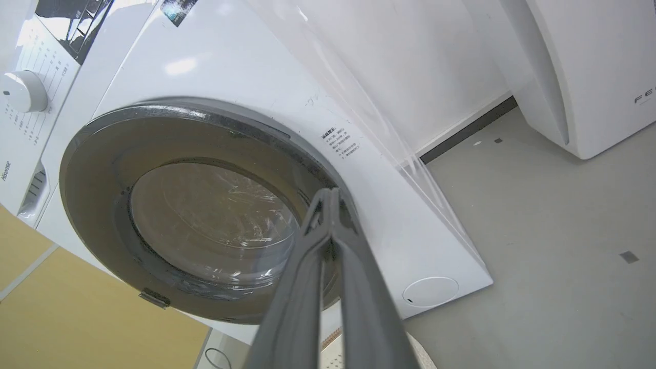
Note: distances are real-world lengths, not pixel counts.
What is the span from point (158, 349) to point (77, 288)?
1.221ft

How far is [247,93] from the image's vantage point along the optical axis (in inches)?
12.07

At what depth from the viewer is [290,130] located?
32.7cm

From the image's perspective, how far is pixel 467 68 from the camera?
0.745 m

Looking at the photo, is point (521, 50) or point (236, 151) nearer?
point (236, 151)

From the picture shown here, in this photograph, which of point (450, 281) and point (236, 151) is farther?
point (450, 281)

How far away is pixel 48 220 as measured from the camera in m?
0.445

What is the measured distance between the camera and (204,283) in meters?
0.527

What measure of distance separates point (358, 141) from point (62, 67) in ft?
1.285

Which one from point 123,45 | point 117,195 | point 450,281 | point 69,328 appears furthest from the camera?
point 69,328

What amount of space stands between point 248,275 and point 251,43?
0.455 metres

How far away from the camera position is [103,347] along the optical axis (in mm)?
831

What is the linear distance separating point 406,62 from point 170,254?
0.783m

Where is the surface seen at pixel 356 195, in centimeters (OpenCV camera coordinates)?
(4.5, 2.1, 38.8)

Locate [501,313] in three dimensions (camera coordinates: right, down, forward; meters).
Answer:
(0.346, 0.261, 0.485)

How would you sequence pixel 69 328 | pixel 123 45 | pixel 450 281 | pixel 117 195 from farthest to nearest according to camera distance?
1. pixel 69 328
2. pixel 450 281
3. pixel 117 195
4. pixel 123 45

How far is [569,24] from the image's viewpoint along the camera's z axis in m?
0.383

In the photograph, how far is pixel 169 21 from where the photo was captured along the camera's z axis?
26.6 cm

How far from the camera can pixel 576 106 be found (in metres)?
0.468

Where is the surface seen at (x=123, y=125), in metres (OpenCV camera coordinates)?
(-0.247, -0.069, 0.298)

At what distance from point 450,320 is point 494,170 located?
0.432 metres

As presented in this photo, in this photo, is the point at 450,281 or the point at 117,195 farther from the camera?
the point at 450,281

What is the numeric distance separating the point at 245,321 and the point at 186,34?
540 mm
